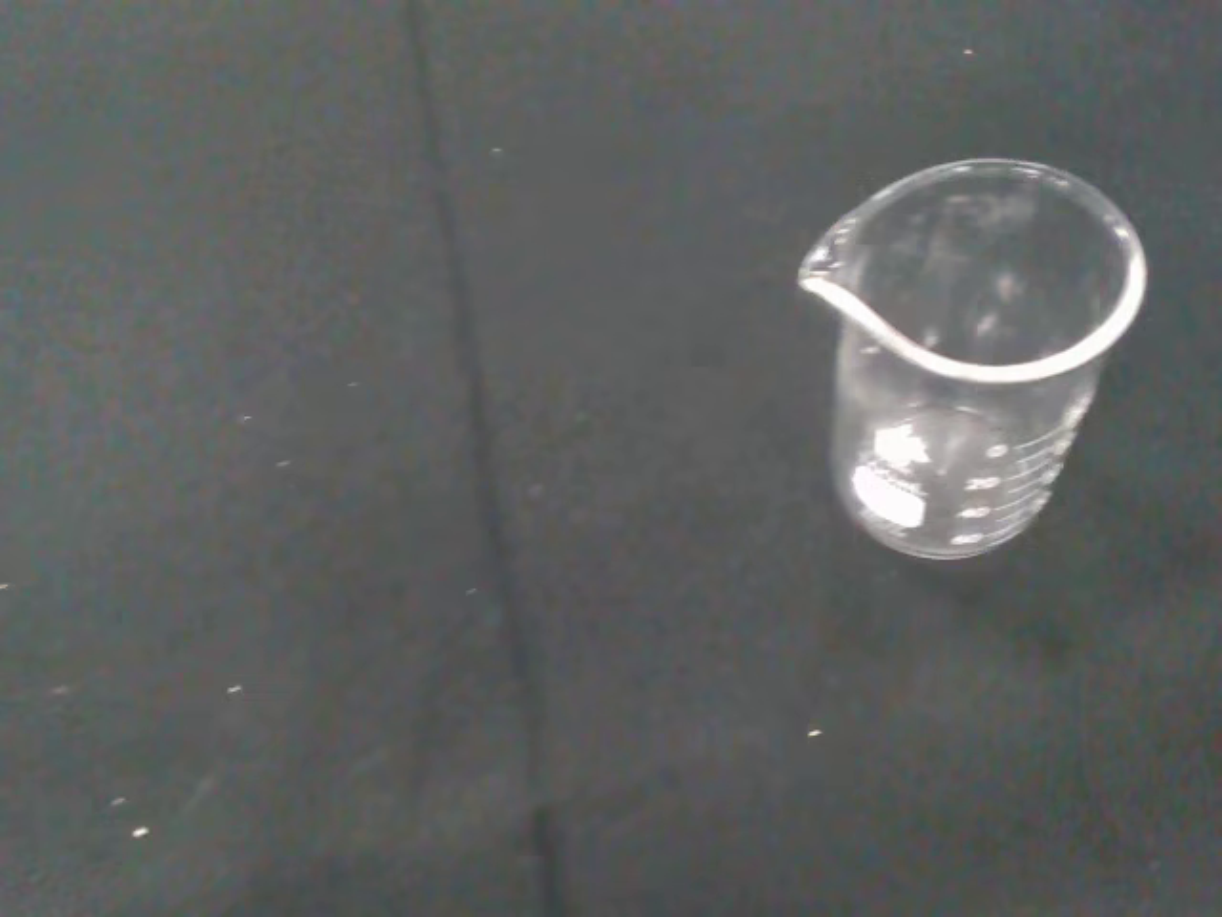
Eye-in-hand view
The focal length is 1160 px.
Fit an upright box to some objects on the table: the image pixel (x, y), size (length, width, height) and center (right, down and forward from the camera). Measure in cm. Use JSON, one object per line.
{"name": "clear glass beaker", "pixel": [980, 306], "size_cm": [5.4, 5.2, 7.7], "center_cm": [7.3, -1.6, 24.7]}

